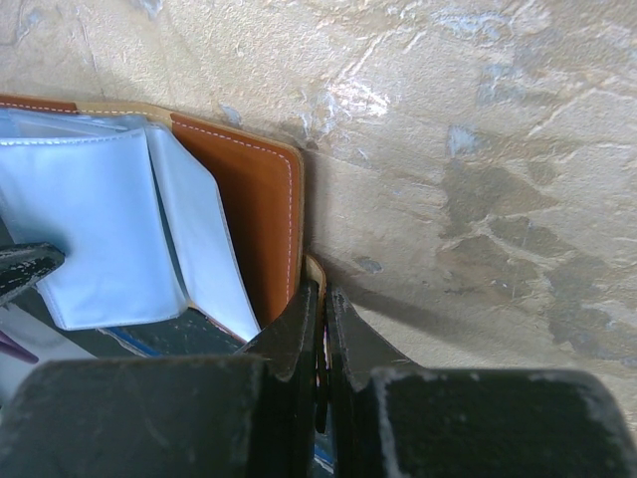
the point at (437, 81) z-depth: 10 cm
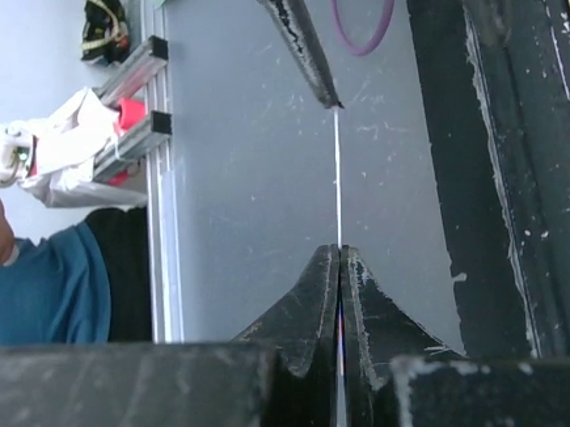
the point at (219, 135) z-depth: 60 cm
